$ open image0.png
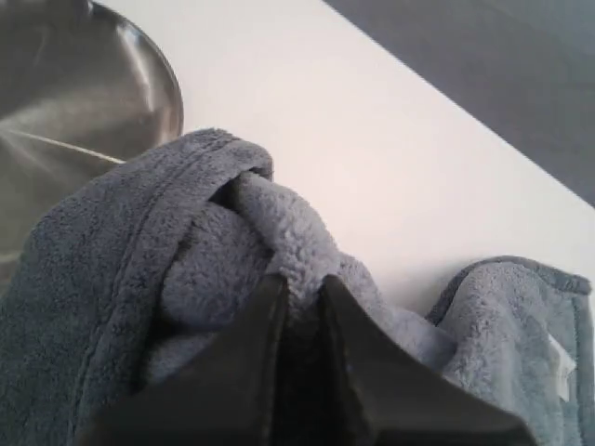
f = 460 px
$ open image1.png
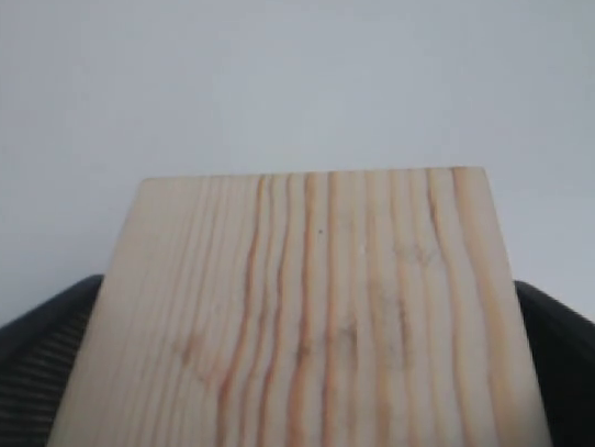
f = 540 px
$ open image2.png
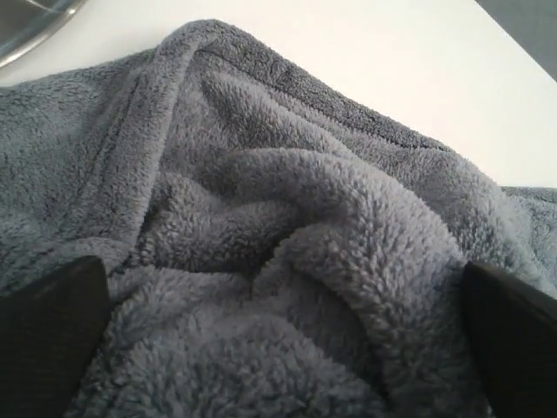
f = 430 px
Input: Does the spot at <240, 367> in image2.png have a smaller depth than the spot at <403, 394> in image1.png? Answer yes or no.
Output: No
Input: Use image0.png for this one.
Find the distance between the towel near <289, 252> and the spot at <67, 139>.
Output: 271mm
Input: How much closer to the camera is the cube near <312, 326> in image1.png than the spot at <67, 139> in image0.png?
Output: 244mm
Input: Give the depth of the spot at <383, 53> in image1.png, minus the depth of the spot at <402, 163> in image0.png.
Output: -91mm
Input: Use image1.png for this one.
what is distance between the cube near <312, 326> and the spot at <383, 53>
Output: 240mm
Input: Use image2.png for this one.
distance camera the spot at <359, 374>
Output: 103mm
